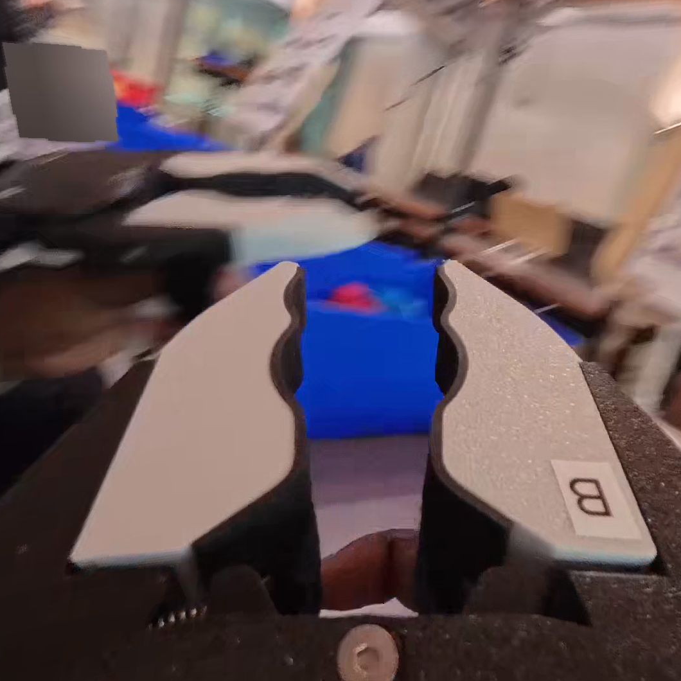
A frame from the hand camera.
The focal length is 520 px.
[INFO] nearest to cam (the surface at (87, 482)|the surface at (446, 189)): surface at (87, 482)
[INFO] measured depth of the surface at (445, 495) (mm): 72
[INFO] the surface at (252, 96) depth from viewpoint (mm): 1345
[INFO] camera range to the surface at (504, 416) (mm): 82
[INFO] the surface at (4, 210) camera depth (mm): 197
